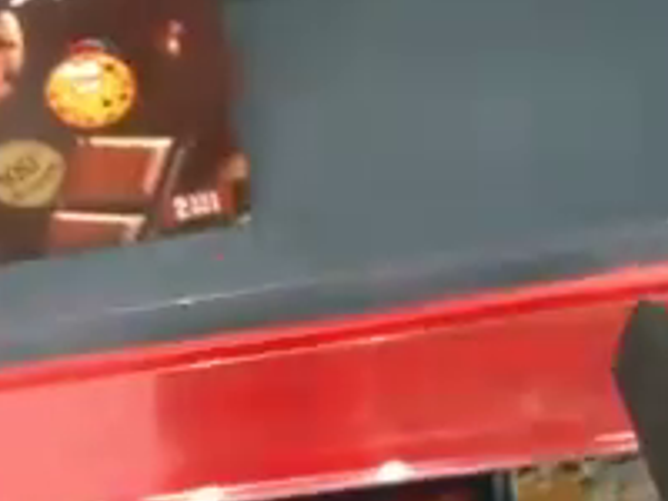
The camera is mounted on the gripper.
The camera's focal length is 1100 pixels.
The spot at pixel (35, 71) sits 0.218 m from the camera.
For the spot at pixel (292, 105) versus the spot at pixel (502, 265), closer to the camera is the spot at pixel (502, 265).
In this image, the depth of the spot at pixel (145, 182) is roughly 0.241 m.
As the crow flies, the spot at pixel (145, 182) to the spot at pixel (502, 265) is 0.078 m.
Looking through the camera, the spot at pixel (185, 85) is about 0.228 m away.
